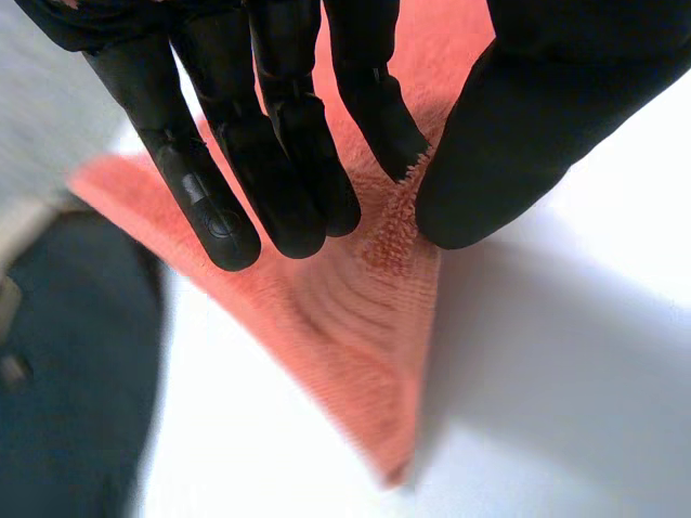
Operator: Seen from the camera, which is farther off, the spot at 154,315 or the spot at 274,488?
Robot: It's the spot at 154,315.
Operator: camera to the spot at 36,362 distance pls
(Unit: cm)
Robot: Roughly 26.3cm from the viewpoint.
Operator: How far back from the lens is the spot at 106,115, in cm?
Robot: Estimated at 63.2cm.
